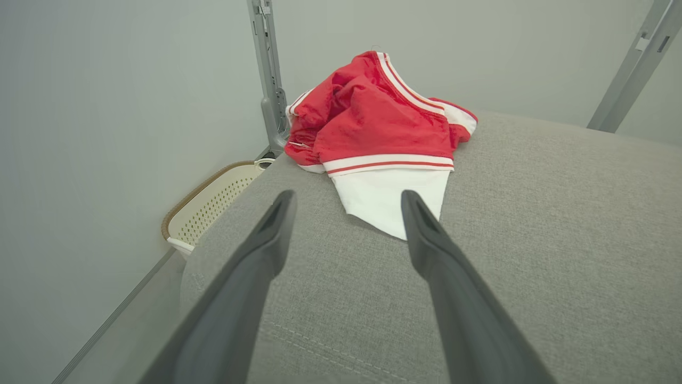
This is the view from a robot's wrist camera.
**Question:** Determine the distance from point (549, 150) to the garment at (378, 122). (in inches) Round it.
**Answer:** 10

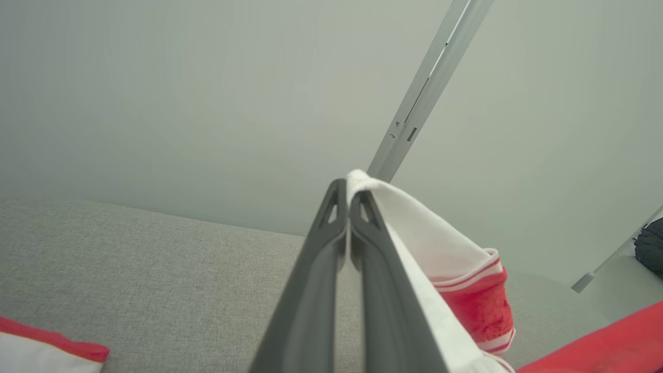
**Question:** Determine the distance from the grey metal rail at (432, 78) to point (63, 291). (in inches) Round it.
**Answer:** 25

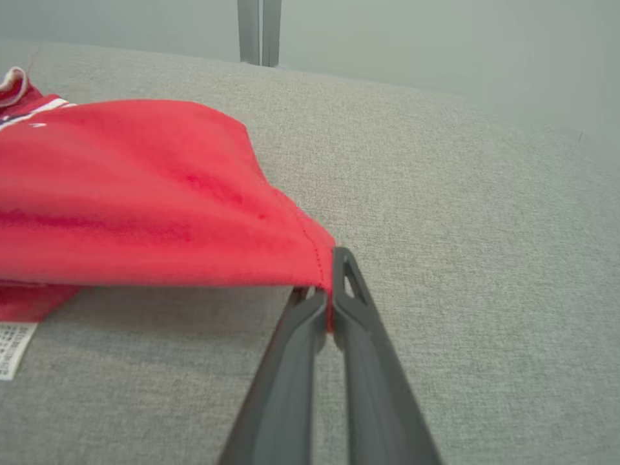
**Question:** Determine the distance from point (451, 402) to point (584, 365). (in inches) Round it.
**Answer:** 3

